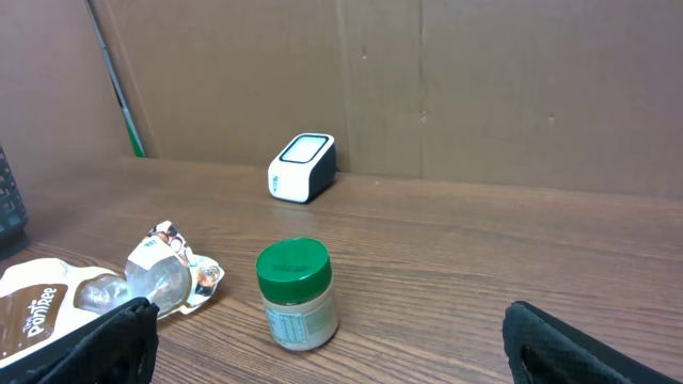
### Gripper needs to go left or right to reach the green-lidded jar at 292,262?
left

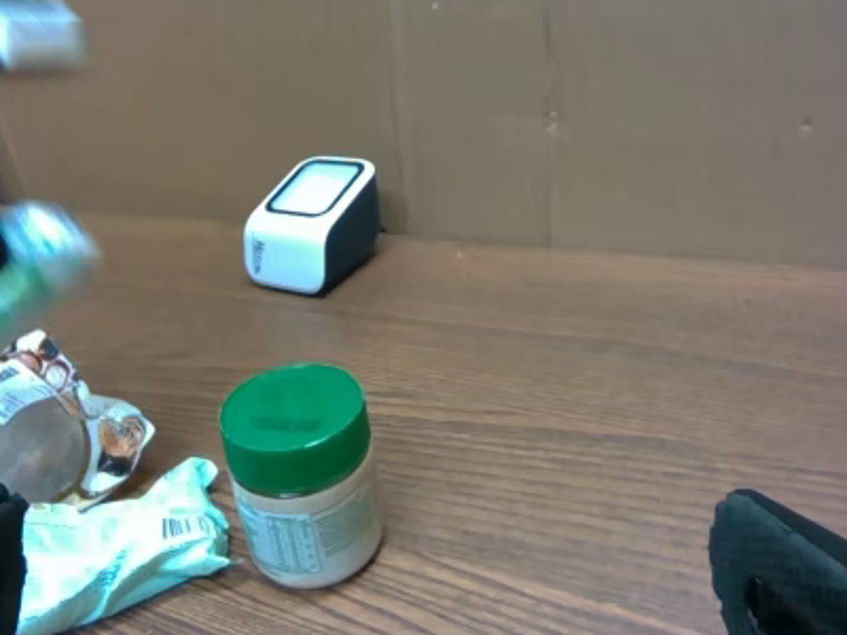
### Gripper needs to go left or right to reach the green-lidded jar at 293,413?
left

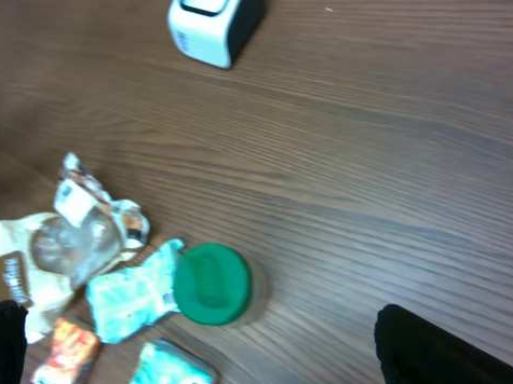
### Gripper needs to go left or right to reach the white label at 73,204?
left

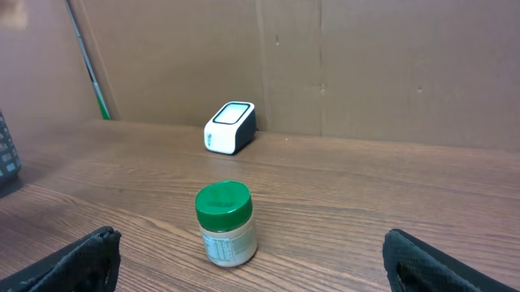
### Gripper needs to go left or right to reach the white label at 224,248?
left

